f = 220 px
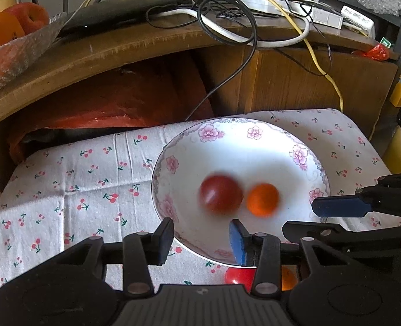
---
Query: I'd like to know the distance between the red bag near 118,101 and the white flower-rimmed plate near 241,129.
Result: 17.1 cm.
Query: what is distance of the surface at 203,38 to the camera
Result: 20.4 cm.
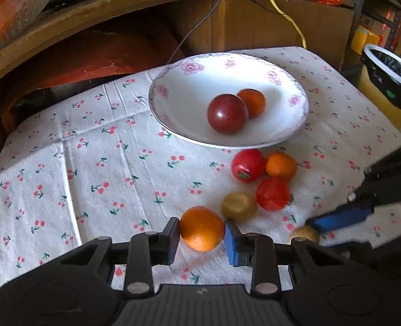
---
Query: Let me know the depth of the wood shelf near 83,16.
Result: 16.9 cm.
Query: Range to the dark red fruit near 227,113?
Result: 20.1 cm.
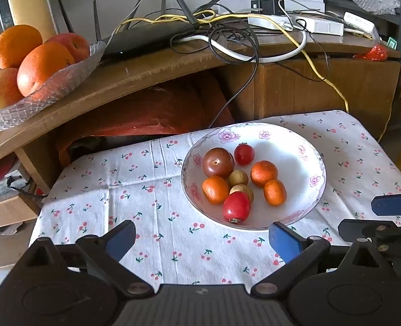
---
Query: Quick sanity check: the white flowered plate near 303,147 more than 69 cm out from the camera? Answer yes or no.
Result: No.
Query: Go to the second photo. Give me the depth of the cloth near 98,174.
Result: 20.3 cm.
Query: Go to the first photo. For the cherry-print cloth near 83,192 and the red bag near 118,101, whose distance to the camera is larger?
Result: The red bag.
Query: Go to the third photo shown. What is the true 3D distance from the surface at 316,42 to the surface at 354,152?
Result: 19.9 cm.
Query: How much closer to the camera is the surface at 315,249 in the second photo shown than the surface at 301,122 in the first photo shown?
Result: 21.6 cm.
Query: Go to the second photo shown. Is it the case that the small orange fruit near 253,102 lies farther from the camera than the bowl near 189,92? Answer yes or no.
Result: No.
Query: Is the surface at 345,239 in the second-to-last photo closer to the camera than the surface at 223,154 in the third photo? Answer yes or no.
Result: Yes.
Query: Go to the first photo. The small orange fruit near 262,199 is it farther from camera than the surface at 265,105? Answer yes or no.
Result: No.
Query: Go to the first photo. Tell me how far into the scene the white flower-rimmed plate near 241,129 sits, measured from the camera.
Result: 26.9 cm.
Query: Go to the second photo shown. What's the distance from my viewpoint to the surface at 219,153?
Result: 22.0 cm.
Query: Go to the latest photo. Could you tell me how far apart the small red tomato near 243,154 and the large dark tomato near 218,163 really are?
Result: 4.6 cm.
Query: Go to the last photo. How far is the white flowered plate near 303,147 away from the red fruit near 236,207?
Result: 14.1 cm.
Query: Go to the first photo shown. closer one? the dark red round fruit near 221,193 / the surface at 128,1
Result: The dark red round fruit near 221,193.
